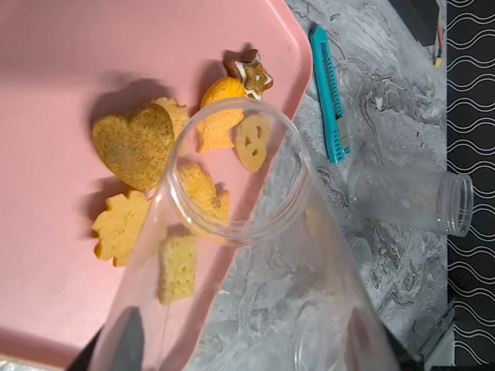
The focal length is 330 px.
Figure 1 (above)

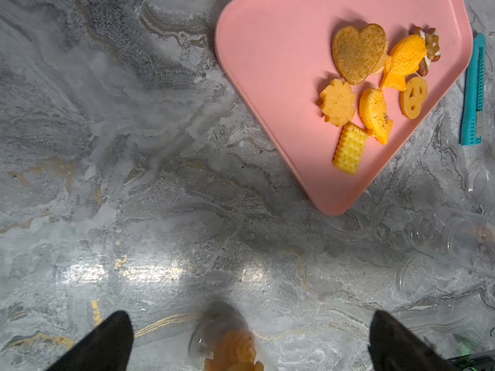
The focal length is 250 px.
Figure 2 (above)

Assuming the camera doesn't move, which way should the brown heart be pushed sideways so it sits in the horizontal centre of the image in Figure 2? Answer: left
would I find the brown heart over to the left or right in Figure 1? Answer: left
